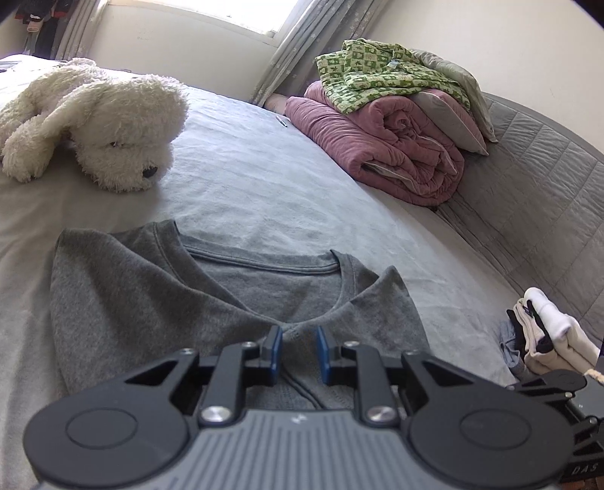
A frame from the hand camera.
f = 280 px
> What's the distance to the bed located at (264, 181) from the camera position? No need to be exact. Spell it out.
four hundred twenty-four millimetres
> Report the depth value at the plush dog located at (94, 124). No need to be exact. Spell it out.
one hundred eighty-two millimetres
> Relative to the camera, is pixel (315, 282) nearer than pixel (235, 272)?
no
> How much further away from here is pixel (208, 104) than pixel (87, 348)? No need to be exact. Spell it out.
six hundred forty-six millimetres
> Is pixel (384, 63) farther from the camera than pixel (105, 266)?
yes
